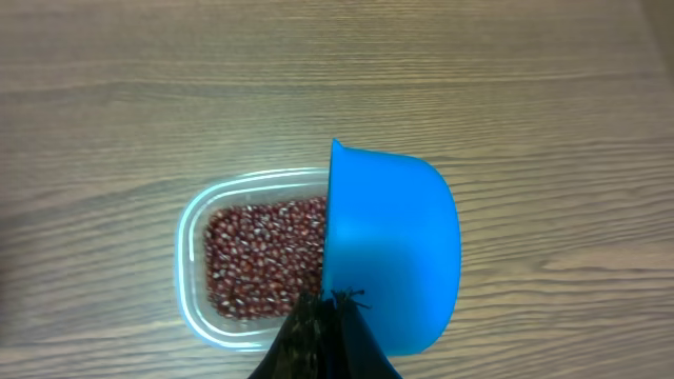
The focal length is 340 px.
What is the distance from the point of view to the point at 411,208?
0.362 feet

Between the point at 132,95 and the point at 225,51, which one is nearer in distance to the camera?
the point at 132,95

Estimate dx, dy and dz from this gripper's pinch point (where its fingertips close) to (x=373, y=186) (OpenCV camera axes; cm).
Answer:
(1.3, -3.5, 1.8)

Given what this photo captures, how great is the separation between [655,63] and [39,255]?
695 mm

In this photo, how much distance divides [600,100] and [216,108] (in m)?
0.436

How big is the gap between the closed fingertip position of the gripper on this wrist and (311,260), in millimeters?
180

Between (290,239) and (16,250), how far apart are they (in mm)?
219

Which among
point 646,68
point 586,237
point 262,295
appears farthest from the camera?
point 646,68

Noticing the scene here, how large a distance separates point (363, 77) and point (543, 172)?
0.218 metres

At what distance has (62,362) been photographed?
0.257 m

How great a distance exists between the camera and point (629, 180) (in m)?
0.378

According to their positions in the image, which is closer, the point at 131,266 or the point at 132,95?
the point at 131,266

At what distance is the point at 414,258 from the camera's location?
10.4cm

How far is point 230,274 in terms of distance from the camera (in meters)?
0.258

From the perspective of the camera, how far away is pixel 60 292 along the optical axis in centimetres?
26.8

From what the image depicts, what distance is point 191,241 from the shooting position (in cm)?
22.8

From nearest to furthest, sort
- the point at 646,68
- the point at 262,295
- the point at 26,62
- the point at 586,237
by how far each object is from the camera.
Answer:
the point at 262,295 < the point at 26,62 < the point at 586,237 < the point at 646,68

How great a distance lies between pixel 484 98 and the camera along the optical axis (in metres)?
0.377

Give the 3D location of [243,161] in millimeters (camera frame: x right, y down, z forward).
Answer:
(-84, -24, 318)

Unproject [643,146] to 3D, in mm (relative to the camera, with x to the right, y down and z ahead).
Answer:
(360, -48, 392)

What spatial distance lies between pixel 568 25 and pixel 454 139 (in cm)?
23.5

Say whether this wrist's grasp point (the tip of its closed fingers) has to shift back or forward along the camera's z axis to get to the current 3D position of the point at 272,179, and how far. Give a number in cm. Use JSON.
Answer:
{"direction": "forward", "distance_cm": 15.0}

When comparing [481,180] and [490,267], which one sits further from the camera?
[481,180]

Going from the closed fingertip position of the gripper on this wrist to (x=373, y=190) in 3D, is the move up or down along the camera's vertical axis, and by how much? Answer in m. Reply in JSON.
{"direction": "up", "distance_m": 0.034}

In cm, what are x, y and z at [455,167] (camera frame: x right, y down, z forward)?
(12.5, -2.0, 34.9)

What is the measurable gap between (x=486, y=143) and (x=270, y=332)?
11.15 inches

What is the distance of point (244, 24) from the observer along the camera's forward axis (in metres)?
0.354
